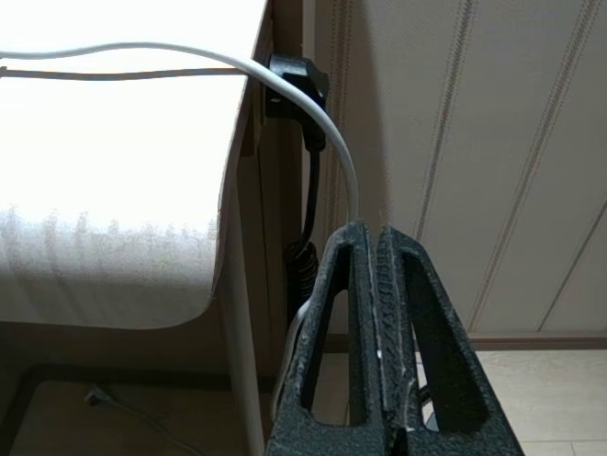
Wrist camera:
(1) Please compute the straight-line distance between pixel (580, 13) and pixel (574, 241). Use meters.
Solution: 0.336
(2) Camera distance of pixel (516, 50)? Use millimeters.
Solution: 623
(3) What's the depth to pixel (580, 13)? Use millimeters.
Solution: 590
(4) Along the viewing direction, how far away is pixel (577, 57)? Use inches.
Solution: 24.5
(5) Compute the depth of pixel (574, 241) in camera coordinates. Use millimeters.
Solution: 812
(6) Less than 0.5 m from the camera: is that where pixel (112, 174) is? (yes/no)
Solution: yes
